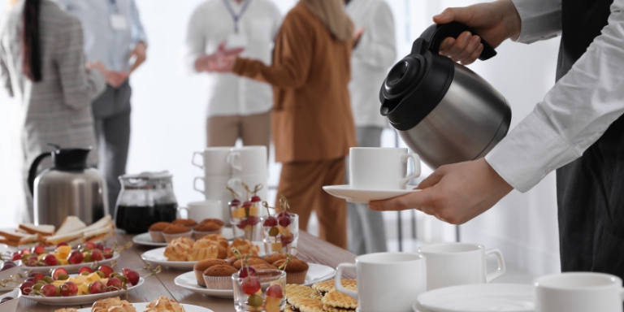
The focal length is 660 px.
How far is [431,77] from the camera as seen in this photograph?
1055 millimetres

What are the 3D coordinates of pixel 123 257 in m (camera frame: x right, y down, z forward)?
(-0.41, 0.22, 1.45)

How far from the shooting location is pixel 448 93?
1077mm

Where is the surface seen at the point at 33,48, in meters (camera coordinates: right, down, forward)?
(-1.10, -0.42, 2.59)

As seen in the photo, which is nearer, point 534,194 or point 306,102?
point 306,102

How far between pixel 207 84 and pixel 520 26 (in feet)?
8.98

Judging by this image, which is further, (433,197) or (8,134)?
(8,134)

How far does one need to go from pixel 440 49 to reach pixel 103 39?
2.73 m

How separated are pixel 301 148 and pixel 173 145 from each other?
1843 mm

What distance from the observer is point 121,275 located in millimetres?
1053

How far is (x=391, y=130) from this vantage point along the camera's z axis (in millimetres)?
4828

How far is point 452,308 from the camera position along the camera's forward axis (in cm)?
65

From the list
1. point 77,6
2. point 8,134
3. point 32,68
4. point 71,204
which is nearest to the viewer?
point 71,204

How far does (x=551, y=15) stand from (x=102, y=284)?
0.94 meters

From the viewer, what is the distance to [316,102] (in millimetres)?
2979

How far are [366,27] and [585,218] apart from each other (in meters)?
2.87

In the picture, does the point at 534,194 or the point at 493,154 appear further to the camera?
the point at 534,194

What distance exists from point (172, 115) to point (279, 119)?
5.65 ft

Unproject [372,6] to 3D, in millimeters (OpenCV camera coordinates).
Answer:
(355, -874, 3857)

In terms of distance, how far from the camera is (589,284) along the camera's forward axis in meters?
0.57

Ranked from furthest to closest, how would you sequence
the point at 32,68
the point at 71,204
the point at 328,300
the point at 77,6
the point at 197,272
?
the point at 77,6 → the point at 32,68 → the point at 71,204 → the point at 197,272 → the point at 328,300

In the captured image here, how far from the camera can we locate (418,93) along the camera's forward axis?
1048mm

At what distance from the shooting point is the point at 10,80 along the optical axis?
2.82 meters
